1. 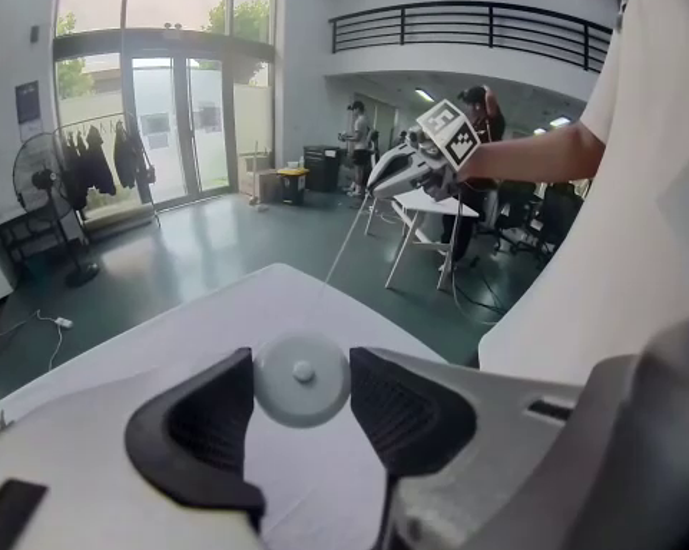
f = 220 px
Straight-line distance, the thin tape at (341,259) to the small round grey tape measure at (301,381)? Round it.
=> approximately 2.2 meters
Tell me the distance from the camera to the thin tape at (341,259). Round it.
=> approximately 2.3 meters
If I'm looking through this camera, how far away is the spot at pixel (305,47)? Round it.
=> approximately 2.9 meters
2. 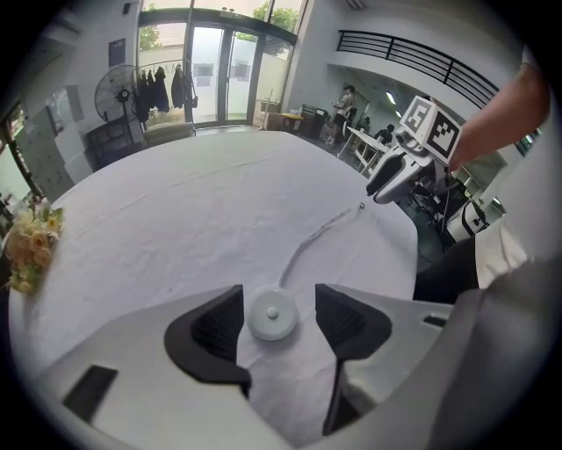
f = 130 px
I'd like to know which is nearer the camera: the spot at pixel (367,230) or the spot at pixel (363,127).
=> the spot at pixel (367,230)
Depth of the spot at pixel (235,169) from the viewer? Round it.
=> approximately 0.3 meters
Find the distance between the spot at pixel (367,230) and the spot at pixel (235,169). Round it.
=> approximately 0.3 meters
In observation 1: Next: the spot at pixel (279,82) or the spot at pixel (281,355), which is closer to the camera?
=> the spot at pixel (281,355)
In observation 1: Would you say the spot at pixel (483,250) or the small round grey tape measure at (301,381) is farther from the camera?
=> the spot at pixel (483,250)
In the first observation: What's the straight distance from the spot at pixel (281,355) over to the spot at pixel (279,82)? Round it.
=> approximately 4.8 meters
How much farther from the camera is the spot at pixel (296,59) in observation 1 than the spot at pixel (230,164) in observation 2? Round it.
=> 2.7 meters
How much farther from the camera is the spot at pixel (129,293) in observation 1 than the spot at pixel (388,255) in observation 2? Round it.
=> 1.1 meters
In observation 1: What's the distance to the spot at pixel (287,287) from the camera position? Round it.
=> approximately 0.7 meters
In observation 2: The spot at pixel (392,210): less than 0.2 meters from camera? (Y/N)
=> N
